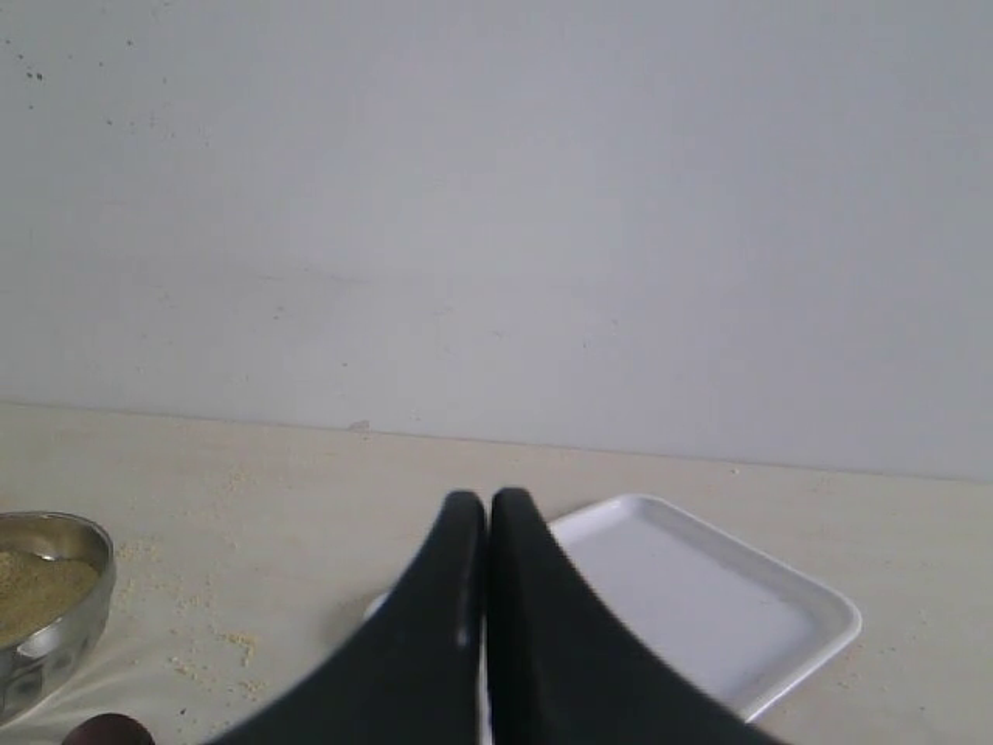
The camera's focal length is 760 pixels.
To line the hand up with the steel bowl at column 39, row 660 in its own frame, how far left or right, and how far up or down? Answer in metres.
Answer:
0.213 metres to the left and 0.199 metres down
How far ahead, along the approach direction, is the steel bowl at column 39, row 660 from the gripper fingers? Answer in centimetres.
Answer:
around 19.1 centimetres
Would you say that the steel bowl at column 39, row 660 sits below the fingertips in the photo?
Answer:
yes
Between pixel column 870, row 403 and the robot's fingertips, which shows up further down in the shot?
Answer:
the robot's fingertips
